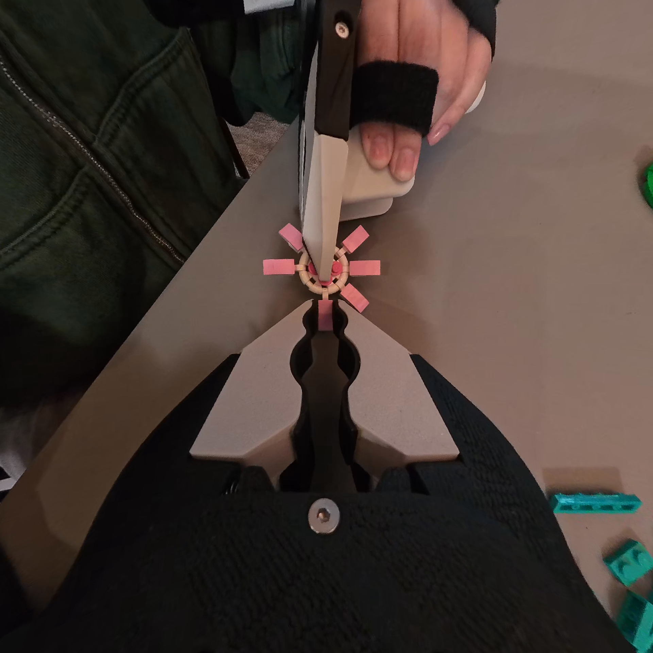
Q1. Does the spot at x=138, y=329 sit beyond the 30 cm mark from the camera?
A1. no

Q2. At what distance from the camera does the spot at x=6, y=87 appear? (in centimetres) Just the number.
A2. 12.8

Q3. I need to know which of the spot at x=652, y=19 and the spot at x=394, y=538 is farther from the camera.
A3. spot at x=652, y=19

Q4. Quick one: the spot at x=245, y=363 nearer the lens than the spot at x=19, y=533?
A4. yes

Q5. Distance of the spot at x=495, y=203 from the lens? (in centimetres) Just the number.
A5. 17.4

